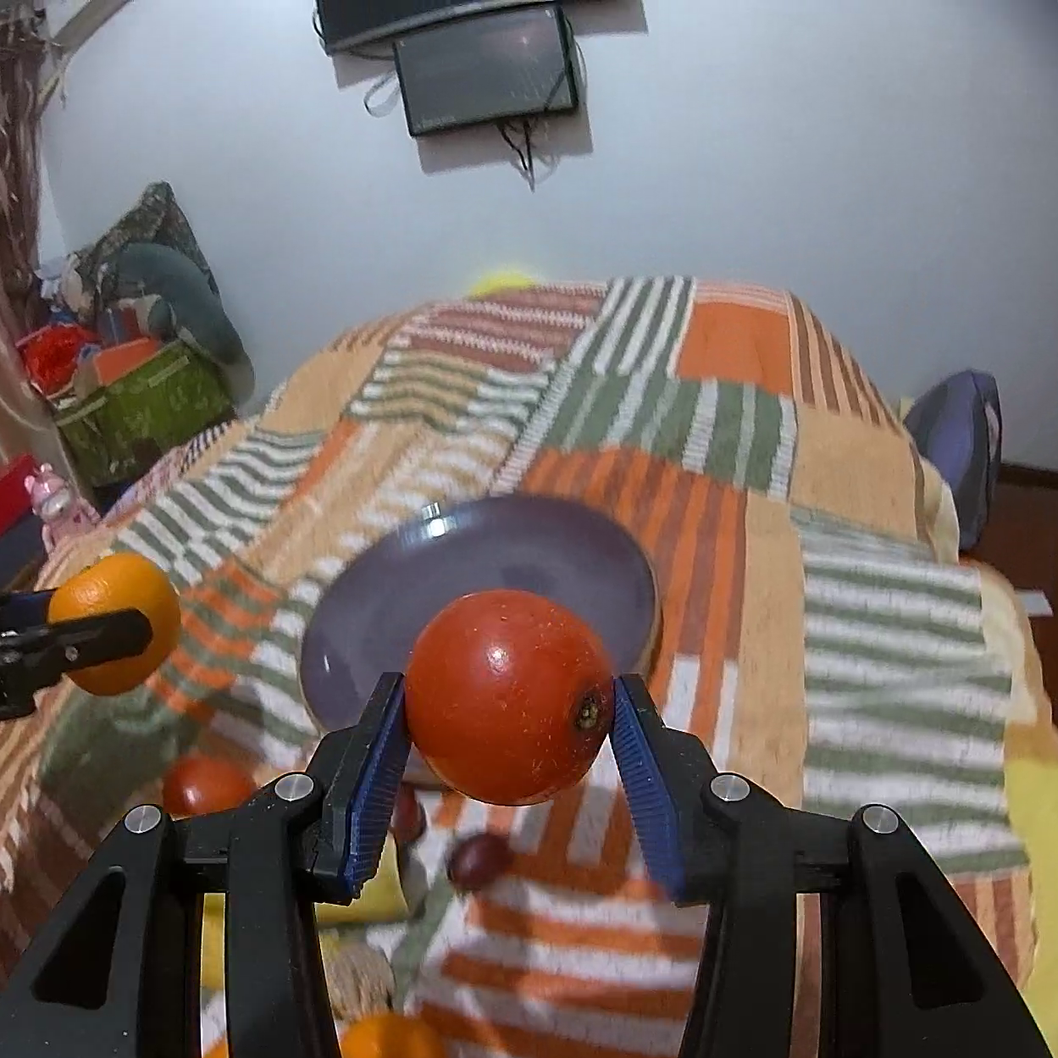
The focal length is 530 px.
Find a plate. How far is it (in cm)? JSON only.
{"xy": [556, 548], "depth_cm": 30.1}
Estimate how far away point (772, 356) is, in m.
0.44
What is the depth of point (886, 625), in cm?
22.3
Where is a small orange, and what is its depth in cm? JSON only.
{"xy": [119, 583], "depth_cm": 16.7}
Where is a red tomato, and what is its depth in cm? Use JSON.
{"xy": [510, 705], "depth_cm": 9.4}
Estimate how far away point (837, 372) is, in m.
0.43
